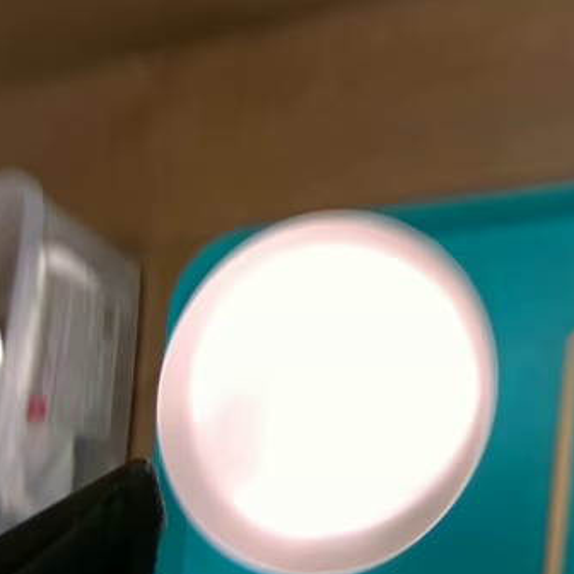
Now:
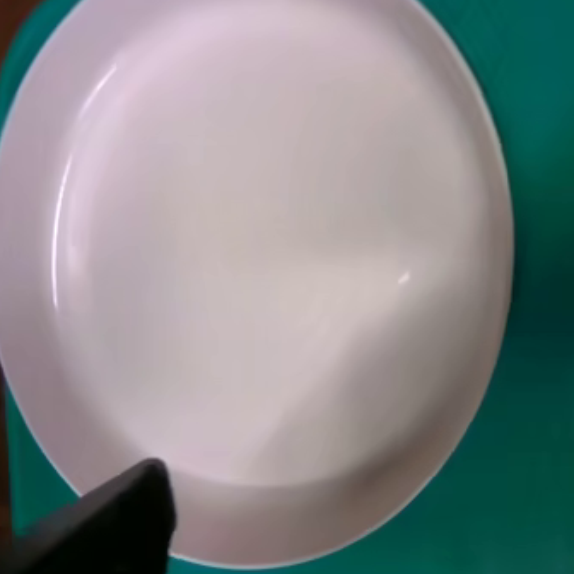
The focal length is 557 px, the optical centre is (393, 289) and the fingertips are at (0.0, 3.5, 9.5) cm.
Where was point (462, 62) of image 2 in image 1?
[469, 283]
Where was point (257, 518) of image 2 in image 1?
[322, 550]
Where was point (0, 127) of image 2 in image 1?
[181, 309]
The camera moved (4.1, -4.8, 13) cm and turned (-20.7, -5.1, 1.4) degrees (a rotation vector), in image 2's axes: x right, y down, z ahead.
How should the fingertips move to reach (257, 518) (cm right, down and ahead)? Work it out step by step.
Same point in image 1: (322, 550)
Lens distortion: small
With the camera's turn undone = (322, 550) rotated by (20.7, 5.1, -1.4) degrees = (380, 332)
Disparity in y = 332 - 518 = -186 px
Pixels from centre = 332 - 289 = 43 px
Depth = (focal length × move down - pixels from centre × move ahead) / disparity = (557 × (-4.8) - 43 × 13) / (-186) = (-2673.6 - 559) / (-186) = -3232.6 / (-186) = 17.4 cm
Right of the camera = (x - centre x) × depth / focal length = (257 - 393) × 17.4 / 557 = -4.2 cm
Down from the camera = (y - centre y) × depth / focal length = (518 - 289) × 17.4 / 557 = 7.2 cm
From the fingertips = (right, down, depth) - fingertips = (-4.2, 7.2, 17.4) - (0.0, 3.5, 9.5) = (-4.2, 3.7, 7.9) cm
Between the fingers? no
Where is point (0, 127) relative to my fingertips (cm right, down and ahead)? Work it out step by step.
Same point in image 1: (181, 309)
Lens distortion: small
With the camera's turn undone = (181, 309) rotated by (20.7, 5.1, -1.4) degrees = (225, 108)
Disparity in x = 225 - 0 = 225 px
Pixels from centre = 225 - 393 = -168 px
Depth = (focal length × move right - pixels from centre × move ahead) / disparity = (557 × 4.1 - (-168) × 13) / 225 = (2283.7 - (-2184)) / 225 = 4467.7 / 225 = 19.9 cm
Right of the camera ≈ -14.3 cm
Down from the camera ≈ -5.9 cm
From the fingertips = (right, down, depth) - fingertips = (-14.3, -5.9, 19.9) - (0.0, 3.5, 9.5) = (-14.3, -9.4, 10.4) cm
Between the fingers? no
